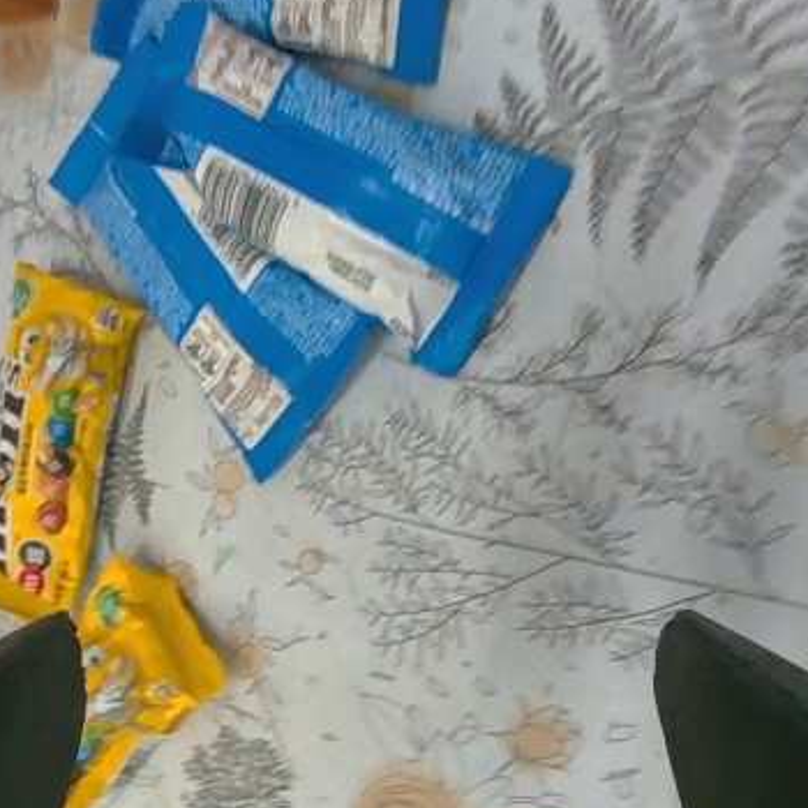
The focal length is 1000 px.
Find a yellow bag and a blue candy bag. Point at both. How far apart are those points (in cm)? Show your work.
Yellow bag: at (21, 564), depth ≈ 36.1 cm
Blue candy bag: at (402, 206), depth ≈ 27.2 cm
Gap across the image ≈ 17.0 cm
Depth gap = 36.1 − 27.2 = 8.9 cm
Distance = √(gap across the image² + depth gap²) = √(17.0² + 8.9²) = 19.2 cm
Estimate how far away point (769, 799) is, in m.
0.106
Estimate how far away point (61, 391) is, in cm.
33.7
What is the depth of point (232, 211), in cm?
28.8
